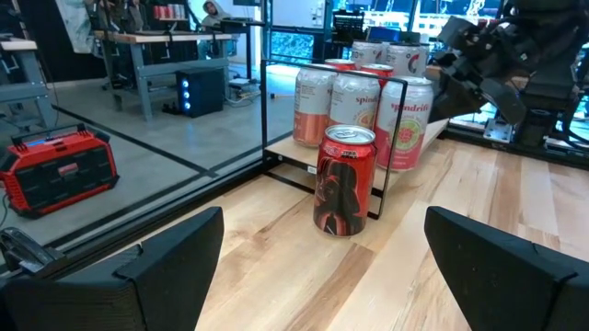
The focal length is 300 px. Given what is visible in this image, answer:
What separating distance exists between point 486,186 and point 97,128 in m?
3.179

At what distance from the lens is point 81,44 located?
358.8cm

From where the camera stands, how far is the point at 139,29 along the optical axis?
269.4cm

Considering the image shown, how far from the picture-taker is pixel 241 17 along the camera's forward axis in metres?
3.603

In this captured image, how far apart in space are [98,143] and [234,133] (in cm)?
119.2

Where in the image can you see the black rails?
[264,104]

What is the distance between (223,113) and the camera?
327.0 cm

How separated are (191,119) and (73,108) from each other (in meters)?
1.416

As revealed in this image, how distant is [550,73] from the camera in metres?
0.532

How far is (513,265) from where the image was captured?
6.8 cm

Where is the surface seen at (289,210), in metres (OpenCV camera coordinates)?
(-0.010, 0.056, 0.388)

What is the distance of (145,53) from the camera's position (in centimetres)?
284.0

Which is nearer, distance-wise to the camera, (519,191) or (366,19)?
(519,191)

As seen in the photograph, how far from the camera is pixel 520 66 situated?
1.133 feet

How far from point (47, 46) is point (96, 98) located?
2.764 ft

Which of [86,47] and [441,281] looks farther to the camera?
[86,47]

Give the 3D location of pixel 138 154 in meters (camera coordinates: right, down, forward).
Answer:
(-1.237, -0.103, 2.311)

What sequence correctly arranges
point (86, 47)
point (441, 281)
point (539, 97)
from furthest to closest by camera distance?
point (86, 47)
point (539, 97)
point (441, 281)
